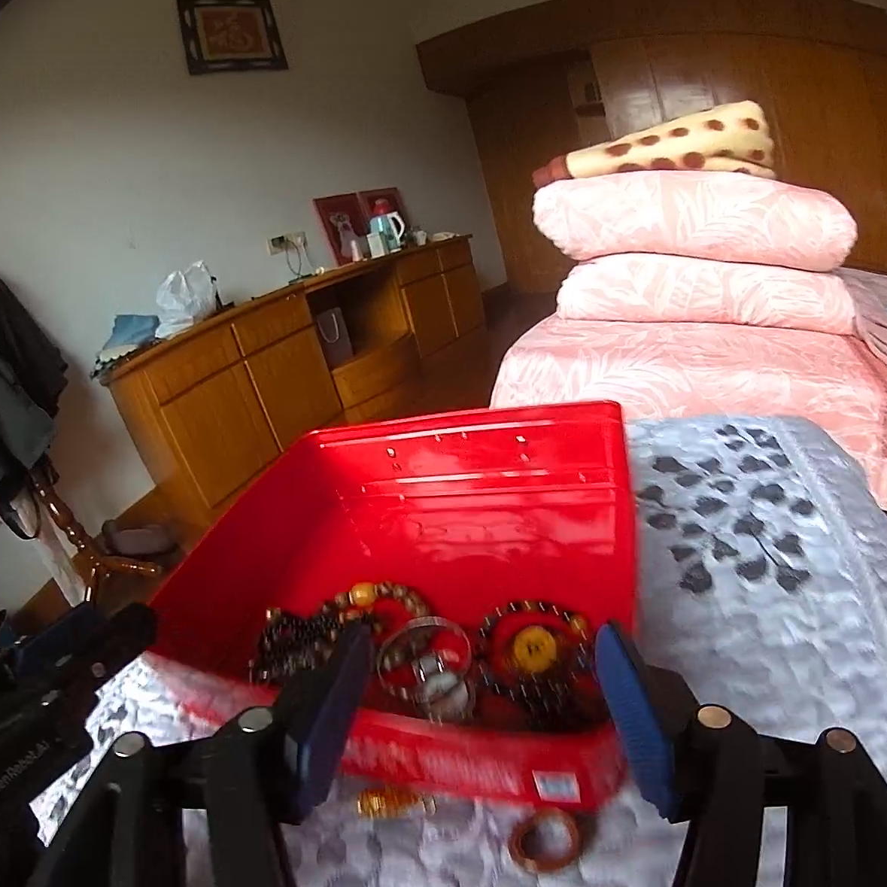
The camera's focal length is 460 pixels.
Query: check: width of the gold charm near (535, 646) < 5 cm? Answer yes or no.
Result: Yes.
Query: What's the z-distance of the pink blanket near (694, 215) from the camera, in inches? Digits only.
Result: 25.3
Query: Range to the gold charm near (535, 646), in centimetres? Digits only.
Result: 21.3
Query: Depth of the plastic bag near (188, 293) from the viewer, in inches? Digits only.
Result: 50.3
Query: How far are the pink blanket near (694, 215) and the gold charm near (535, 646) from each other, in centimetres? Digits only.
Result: 81.3
